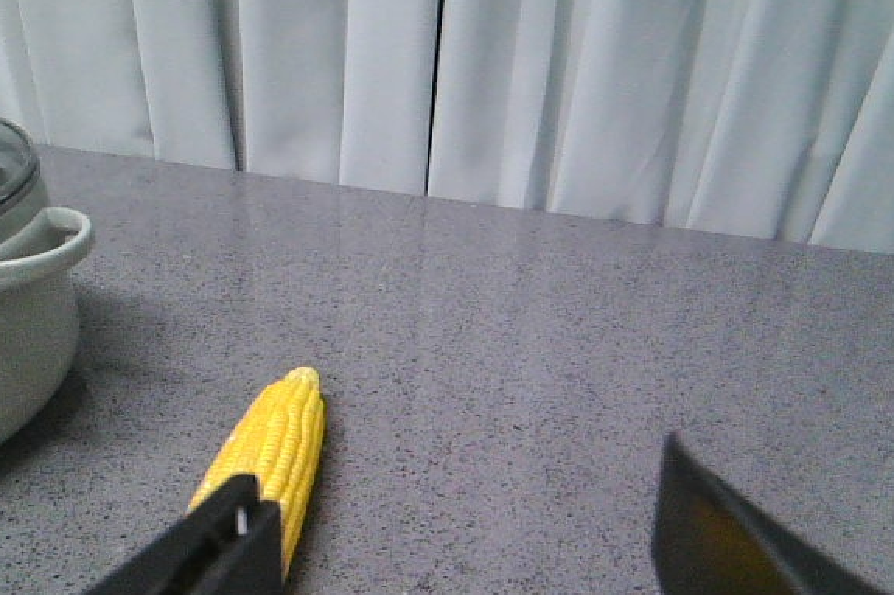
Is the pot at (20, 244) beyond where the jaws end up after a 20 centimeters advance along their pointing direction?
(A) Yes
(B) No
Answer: A
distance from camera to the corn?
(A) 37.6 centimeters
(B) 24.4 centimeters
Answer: A
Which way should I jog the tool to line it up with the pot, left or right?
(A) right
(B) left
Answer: B
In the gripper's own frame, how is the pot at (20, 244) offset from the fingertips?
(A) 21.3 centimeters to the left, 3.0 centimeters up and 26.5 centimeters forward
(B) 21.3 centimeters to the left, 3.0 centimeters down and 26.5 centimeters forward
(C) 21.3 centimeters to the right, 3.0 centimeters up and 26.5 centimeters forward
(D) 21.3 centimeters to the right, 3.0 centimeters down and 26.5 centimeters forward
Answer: B
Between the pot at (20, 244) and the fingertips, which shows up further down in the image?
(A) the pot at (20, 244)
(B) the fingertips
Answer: B
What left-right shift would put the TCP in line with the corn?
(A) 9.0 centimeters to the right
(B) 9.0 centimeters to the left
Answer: B
